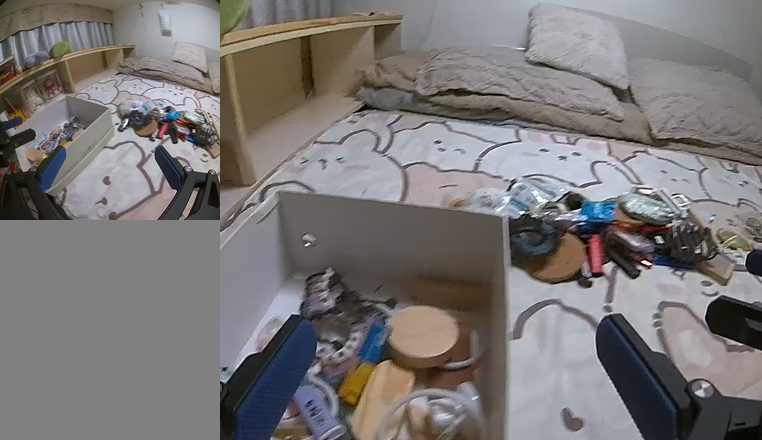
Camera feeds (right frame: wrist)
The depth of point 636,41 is 1.198 m.
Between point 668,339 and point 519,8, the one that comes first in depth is point 668,339.
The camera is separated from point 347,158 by 0.668 m.
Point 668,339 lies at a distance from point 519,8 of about 1.300 m.
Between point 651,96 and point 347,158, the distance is 1.026 m.
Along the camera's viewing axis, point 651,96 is 1.058 m out.
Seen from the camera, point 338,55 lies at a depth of 0.970 m.
